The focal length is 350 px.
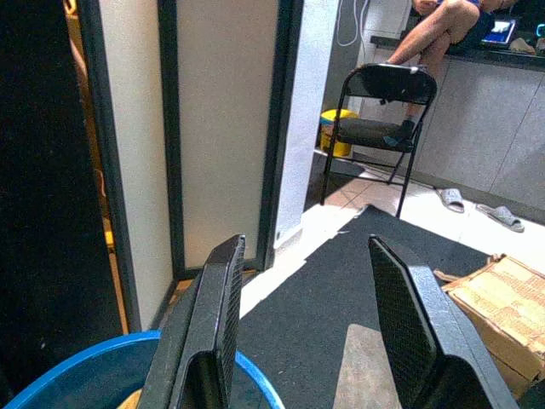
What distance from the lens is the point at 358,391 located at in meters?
0.92

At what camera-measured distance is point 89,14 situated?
534mm

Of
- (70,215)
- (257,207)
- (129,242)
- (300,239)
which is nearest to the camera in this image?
(70,215)

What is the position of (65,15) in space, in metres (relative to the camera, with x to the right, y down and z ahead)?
(-0.185, -0.166, 0.305)

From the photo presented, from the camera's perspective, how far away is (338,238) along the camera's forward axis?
1555 mm

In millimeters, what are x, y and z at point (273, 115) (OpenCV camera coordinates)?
(4, -260, 1039)

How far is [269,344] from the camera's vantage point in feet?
3.38

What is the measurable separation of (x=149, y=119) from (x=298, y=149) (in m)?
0.53

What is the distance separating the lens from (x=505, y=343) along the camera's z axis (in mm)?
877

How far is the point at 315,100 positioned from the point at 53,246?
0.96 metres

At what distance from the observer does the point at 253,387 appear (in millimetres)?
390

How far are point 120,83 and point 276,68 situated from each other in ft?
1.50

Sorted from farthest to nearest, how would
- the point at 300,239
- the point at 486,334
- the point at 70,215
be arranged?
the point at 300,239
the point at 486,334
the point at 70,215

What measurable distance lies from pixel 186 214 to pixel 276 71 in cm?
51.1

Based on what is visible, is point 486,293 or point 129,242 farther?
point 486,293

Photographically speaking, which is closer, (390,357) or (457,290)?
(390,357)

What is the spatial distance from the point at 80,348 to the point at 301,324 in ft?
2.53

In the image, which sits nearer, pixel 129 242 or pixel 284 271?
pixel 129 242

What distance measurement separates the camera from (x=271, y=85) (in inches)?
39.13

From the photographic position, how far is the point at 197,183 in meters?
1.05

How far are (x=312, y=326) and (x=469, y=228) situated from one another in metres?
1.10

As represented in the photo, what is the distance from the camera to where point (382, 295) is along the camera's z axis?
9.7 cm

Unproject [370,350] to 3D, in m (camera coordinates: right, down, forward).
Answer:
(0.301, 0.456, 1.048)
